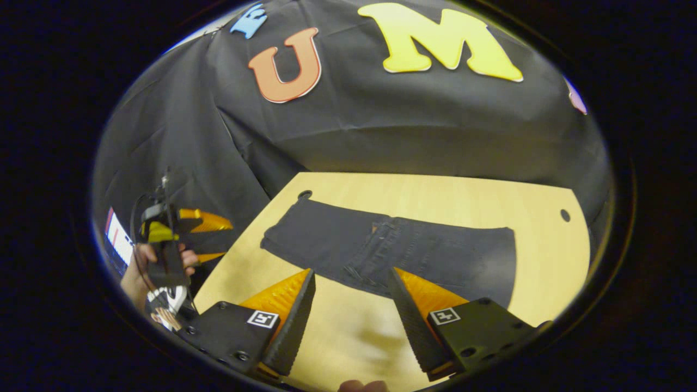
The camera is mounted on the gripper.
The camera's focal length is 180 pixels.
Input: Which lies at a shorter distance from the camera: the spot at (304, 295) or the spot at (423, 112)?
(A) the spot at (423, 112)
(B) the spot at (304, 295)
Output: B
